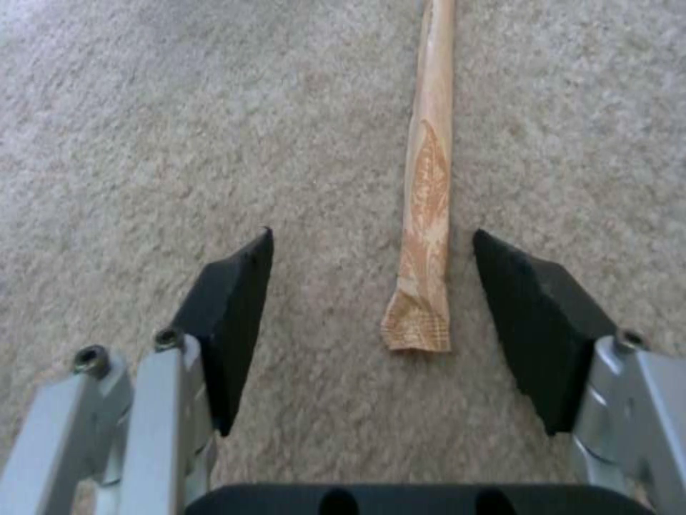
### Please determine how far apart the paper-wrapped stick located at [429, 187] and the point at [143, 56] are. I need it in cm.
~22.0 centimeters.

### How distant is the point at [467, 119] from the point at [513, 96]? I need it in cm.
~2.1 centimeters.

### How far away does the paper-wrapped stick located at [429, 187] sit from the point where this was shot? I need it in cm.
~12.4 centimeters.

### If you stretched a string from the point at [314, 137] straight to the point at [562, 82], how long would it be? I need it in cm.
~11.0 centimeters.

